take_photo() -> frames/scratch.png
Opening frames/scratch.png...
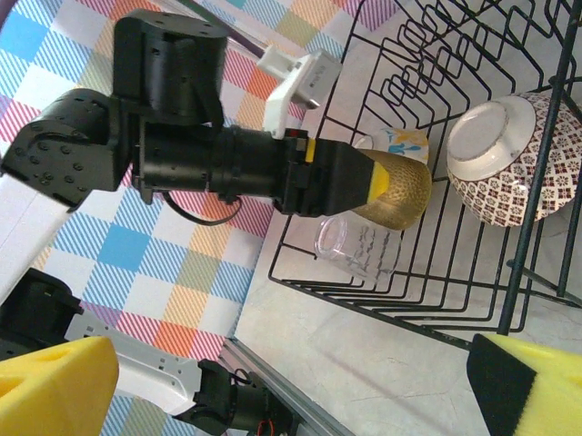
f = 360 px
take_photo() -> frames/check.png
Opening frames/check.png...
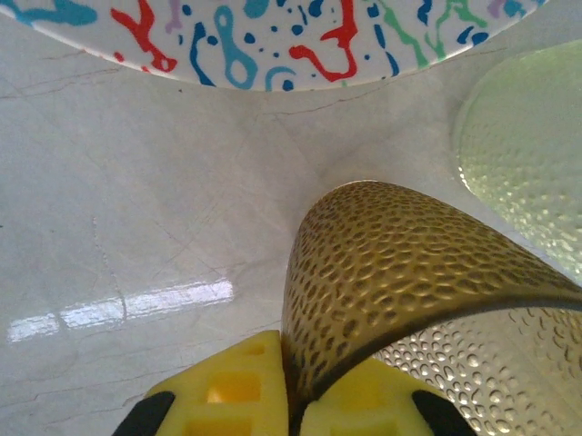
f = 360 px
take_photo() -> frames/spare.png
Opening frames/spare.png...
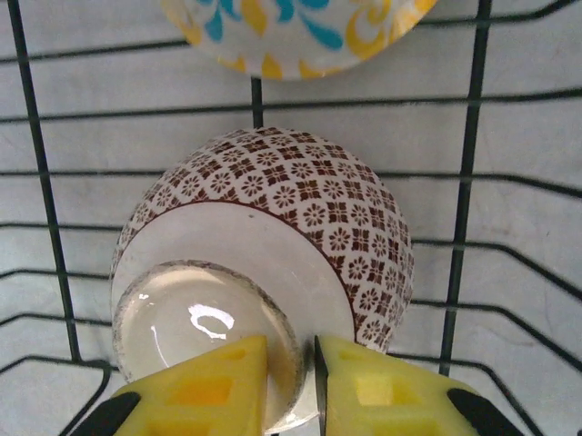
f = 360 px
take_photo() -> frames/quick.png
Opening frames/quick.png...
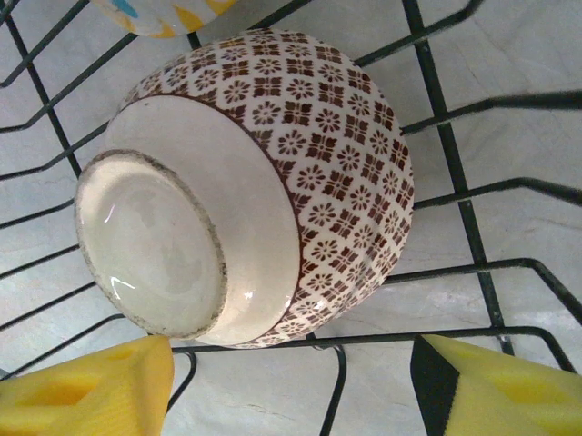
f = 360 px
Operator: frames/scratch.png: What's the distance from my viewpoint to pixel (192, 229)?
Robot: 859 mm
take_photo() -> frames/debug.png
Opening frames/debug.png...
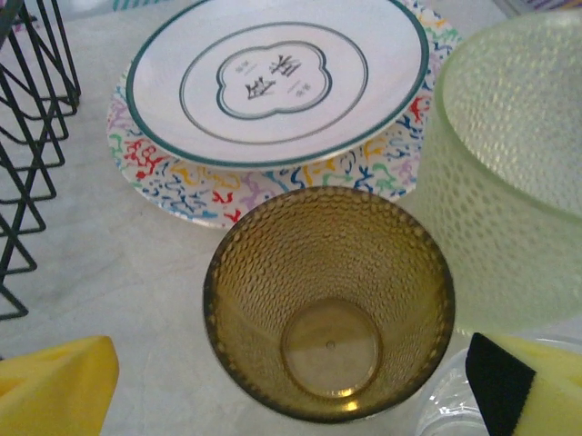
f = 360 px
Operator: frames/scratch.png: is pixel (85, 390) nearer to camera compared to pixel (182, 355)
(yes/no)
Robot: yes
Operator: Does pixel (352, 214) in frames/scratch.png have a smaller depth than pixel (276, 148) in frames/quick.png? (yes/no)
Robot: no
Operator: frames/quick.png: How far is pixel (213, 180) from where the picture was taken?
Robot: 81 mm
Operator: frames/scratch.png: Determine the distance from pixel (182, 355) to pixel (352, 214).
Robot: 624 mm
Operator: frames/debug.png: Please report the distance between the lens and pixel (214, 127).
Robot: 232 mm
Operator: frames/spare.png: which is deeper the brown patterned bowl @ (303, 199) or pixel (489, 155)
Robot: pixel (489, 155)
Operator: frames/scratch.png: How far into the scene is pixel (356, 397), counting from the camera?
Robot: 416 mm
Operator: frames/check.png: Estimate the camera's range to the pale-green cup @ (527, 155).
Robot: 100 mm
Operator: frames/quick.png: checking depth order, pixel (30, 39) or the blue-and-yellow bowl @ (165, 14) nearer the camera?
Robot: the blue-and-yellow bowl @ (165, 14)
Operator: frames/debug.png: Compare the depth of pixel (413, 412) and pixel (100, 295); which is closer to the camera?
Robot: pixel (413, 412)
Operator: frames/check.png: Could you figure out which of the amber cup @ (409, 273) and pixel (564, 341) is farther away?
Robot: pixel (564, 341)
